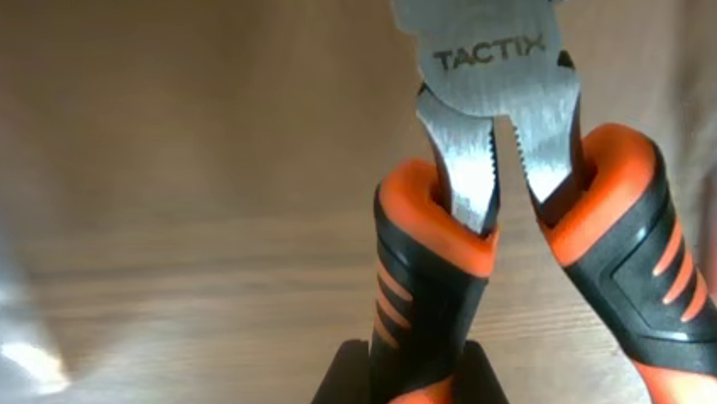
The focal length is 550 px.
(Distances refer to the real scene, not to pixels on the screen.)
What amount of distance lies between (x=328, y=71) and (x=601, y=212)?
11.8cm

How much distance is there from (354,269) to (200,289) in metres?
0.060

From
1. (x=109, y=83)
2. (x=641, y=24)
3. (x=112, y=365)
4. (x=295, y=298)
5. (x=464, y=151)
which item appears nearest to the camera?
(x=464, y=151)

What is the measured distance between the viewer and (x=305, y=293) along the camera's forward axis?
208mm

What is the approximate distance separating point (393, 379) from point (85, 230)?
0.166 metres

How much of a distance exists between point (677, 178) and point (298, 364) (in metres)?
0.154

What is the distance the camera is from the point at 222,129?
187 mm

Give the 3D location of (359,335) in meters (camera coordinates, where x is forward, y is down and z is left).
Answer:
(0.213, 0.050, -0.001)

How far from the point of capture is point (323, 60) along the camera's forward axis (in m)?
0.173

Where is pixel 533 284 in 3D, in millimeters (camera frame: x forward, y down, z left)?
(194, 30, -63)

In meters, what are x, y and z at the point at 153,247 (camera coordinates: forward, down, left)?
(0.209, 0.016, 0.075)

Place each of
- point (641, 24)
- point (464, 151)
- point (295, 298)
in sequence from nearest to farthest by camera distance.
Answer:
point (464, 151) < point (641, 24) < point (295, 298)

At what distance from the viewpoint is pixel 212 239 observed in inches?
8.04

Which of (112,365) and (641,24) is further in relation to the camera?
(112,365)

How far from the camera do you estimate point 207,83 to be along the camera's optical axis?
0.182 m

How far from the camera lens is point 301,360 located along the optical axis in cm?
22.1

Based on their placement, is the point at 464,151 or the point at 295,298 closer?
the point at 464,151

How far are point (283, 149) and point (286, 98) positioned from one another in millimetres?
18

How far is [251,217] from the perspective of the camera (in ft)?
0.652

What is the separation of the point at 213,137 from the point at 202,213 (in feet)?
0.096

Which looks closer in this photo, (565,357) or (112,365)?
(565,357)

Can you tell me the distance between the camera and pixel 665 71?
0.524 ft

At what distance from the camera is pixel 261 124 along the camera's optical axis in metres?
0.185
